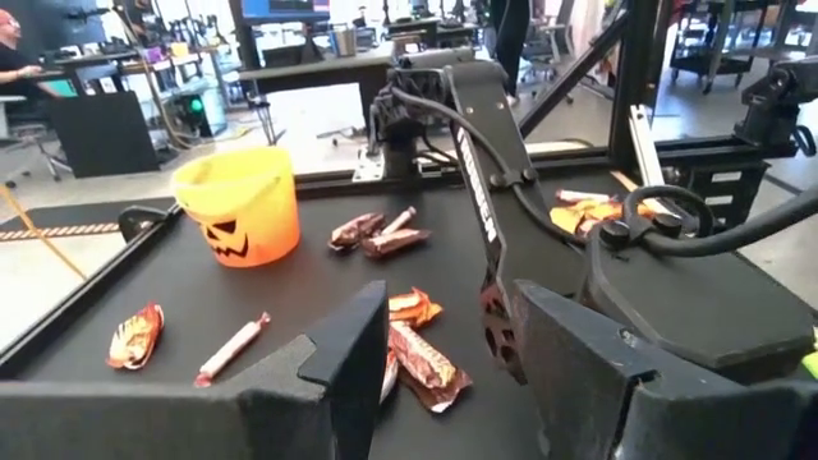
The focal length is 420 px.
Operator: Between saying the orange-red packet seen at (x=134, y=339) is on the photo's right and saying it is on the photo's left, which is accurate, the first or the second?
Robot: the second
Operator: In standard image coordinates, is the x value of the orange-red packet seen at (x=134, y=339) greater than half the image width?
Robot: no
